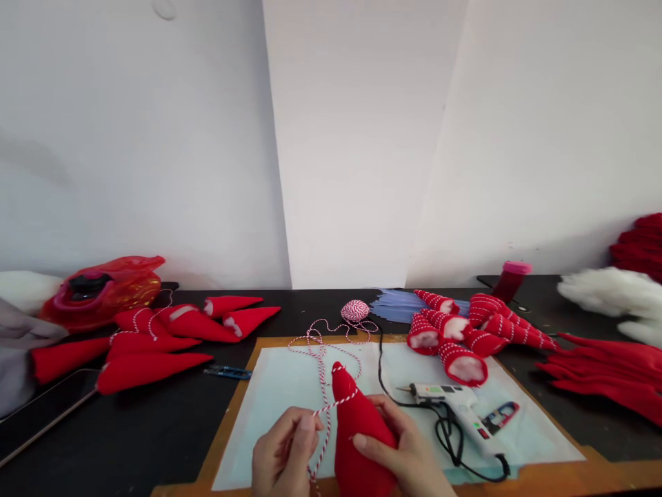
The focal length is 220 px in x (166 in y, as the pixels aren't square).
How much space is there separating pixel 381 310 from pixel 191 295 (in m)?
0.999

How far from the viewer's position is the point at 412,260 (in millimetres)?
894

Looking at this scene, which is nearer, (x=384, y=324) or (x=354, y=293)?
(x=384, y=324)

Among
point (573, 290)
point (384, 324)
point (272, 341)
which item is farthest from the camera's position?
point (573, 290)

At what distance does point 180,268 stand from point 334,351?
726mm

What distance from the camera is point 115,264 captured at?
71.6 cm

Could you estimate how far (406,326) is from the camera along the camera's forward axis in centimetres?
59.3

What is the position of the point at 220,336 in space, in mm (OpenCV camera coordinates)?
(-267, 285, 546)

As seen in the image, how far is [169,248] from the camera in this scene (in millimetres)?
856

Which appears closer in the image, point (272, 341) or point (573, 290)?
point (272, 341)

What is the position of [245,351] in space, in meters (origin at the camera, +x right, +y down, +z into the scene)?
(-0.199, 0.320, 0.521)

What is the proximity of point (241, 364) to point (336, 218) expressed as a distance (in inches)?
25.01

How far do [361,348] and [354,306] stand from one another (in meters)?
0.137

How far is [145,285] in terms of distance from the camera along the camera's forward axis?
2.355ft

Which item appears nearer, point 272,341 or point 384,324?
point 272,341

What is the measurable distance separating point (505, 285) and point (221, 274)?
3.389 feet

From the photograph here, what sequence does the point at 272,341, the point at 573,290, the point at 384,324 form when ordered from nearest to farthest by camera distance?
the point at 272,341
the point at 384,324
the point at 573,290

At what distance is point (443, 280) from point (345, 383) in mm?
828

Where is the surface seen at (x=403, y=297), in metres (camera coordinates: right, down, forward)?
(0.254, 0.226, 0.734)

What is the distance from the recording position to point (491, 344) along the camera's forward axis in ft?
1.561

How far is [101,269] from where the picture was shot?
670mm

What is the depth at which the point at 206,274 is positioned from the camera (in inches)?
33.82

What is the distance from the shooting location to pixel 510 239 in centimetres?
87.0
